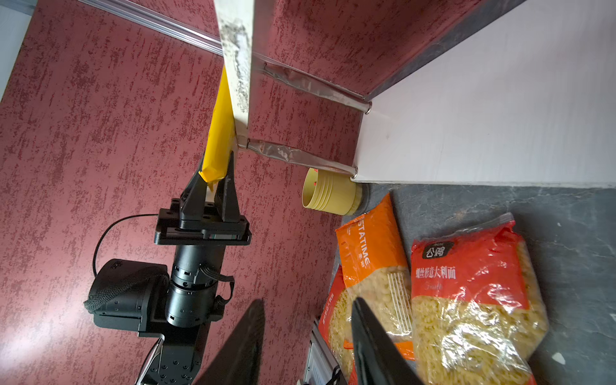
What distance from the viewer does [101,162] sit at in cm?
58.6

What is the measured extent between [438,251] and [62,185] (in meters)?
0.86

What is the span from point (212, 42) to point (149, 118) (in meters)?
0.28

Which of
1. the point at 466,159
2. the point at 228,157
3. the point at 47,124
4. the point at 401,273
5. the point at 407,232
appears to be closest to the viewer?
the point at 228,157

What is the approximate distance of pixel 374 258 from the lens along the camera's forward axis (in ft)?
1.37

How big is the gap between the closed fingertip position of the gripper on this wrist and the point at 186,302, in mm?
220

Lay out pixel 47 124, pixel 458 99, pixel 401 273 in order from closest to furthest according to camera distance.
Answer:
pixel 458 99, pixel 401 273, pixel 47 124

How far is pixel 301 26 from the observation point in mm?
540

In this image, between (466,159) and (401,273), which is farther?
(401,273)

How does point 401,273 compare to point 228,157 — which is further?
point 401,273

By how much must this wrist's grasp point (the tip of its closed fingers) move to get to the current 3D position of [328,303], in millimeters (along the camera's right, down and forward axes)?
(63, 230, 461)

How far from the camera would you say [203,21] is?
0.61m

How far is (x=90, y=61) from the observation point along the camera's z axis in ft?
1.93

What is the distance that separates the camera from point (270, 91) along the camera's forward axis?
722 mm

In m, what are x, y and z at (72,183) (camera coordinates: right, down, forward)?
(-0.608, -0.010, 0.568)

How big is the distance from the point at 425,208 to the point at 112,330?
32.47 inches

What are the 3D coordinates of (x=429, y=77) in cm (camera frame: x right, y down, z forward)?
(21.2, -17.4, 36.5)

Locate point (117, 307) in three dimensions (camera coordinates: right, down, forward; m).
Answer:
(-0.207, 0.126, 0.240)

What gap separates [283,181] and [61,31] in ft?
2.30

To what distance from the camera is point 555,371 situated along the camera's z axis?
0.21 metres

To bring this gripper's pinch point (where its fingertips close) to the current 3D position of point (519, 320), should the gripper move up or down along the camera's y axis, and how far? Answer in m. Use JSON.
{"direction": "down", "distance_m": 0.072}

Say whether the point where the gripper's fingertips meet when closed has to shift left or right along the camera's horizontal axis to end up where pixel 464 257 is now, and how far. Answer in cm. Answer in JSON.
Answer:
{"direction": "right", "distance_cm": 18.9}

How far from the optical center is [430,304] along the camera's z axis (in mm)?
285

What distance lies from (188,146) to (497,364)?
746 mm

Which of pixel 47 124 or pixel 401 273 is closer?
pixel 401 273

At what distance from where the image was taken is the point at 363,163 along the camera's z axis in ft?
1.71

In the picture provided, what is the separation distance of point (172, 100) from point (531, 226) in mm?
811
